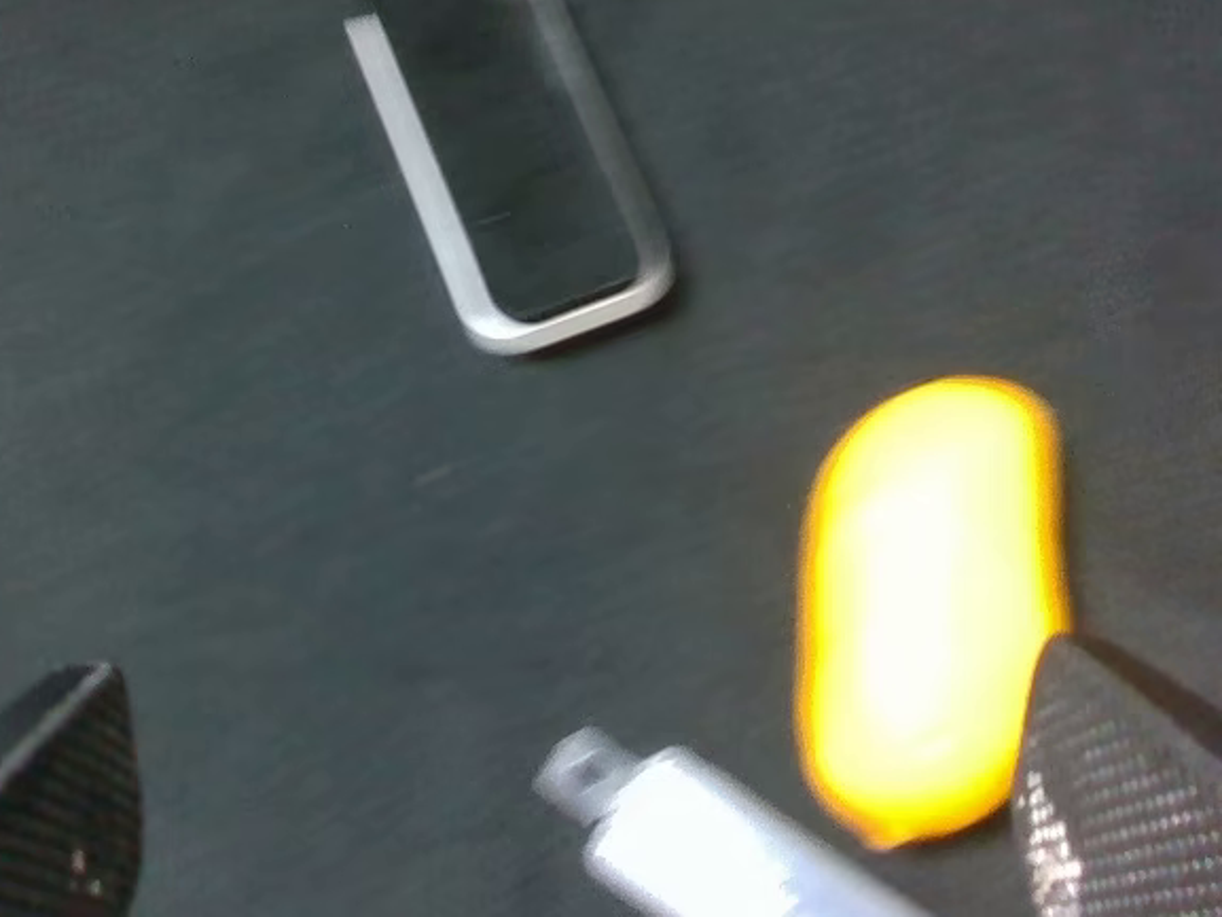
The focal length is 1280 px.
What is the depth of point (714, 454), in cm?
37.7
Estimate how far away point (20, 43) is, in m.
0.445
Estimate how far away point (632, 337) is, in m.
0.390
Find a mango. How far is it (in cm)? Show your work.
Location: (932, 583)
Opposite edges: (925, 837), (943, 380)
Size in the image = sqrt((943 - 925)^2 + (837 - 380)^2) = 457 px
Physical size: about 11.5 cm
Depth = focal length * physical size / size in the image = 1280 * 11.5 / 457 = 32.2 cm
